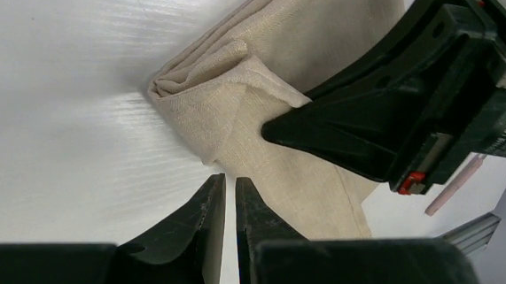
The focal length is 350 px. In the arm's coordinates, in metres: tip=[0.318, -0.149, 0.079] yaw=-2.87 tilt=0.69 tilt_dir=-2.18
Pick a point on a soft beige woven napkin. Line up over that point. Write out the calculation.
Soft beige woven napkin: pixel (328, 8)
Spot straight below the gripper: (173, 130)
Offset right in the image ~ 0.116 m
Offset up in the image ~ 0.059 m
Image right, in the arm's axes = (cos(yaw), sin(yaw)) = (cos(-2.87), sin(-2.87)) = (-0.963, -0.268)
Image up, in the arm's axes = (-sin(yaw), cos(yaw)) = (0.268, -0.963)
Move = offset right * image right + offset up * image up = 0.116 * (-0.963, -0.268) + 0.059 * (0.268, -0.963) = (-0.096, -0.088) m
New position = tip + move = (0.318, -0.149) + (-0.096, -0.088) = (0.222, -0.237) m
Length of the move = sqrt((-0.096)**2 + (-0.088)**2) = 0.130 m
Already lined up (within 0.02 m)? 0.130 >= 0.02, so no
